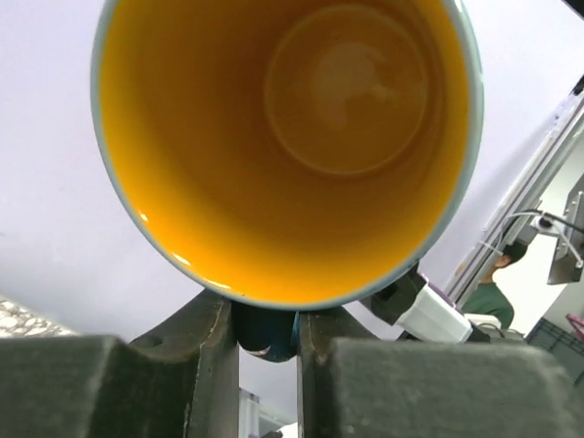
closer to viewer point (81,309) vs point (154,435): point (154,435)
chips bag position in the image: no chips bag in view
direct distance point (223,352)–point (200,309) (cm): 1.7
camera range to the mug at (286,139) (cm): 17.7
